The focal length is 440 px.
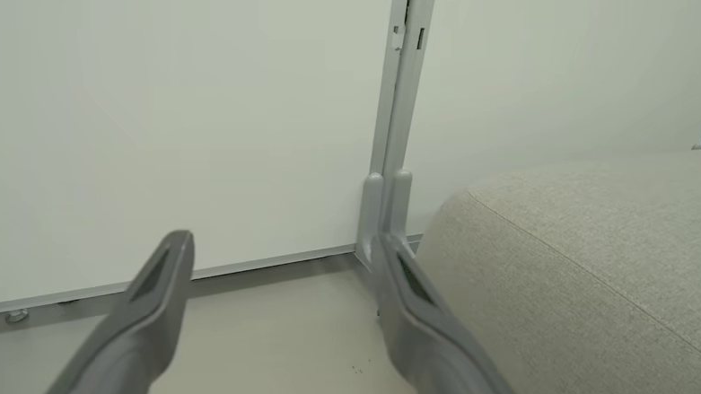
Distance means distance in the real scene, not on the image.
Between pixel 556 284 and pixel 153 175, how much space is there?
571 mm

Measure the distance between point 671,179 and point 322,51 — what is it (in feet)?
1.660

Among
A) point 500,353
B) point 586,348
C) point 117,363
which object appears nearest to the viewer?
point 117,363

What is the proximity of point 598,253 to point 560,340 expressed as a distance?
96 millimetres

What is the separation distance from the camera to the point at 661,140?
1.260m

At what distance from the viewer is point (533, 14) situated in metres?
0.893

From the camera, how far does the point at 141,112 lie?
24.81 inches

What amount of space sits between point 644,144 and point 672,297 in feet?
3.053

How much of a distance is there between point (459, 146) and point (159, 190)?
1.956ft

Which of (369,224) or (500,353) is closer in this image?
(500,353)

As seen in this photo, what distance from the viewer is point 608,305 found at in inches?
17.48

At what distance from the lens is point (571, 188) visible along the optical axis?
0.596m

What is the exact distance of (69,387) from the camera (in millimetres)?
57

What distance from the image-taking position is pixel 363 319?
0.847 m

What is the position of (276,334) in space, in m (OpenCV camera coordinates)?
(-0.131, 0.250, 0.782)

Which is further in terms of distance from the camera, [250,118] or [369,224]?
[369,224]

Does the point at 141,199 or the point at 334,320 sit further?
the point at 334,320

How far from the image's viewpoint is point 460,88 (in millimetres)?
890

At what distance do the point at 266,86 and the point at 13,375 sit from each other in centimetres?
62.4

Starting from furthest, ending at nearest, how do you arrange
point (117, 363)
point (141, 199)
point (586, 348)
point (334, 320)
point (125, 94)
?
point (334, 320), point (141, 199), point (125, 94), point (586, 348), point (117, 363)

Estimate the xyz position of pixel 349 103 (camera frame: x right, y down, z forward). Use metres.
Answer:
(-0.002, -0.163, 0.795)

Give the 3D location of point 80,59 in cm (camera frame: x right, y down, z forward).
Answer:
(-36.9, -19.3, 56.1)

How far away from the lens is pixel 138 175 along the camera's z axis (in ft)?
2.185
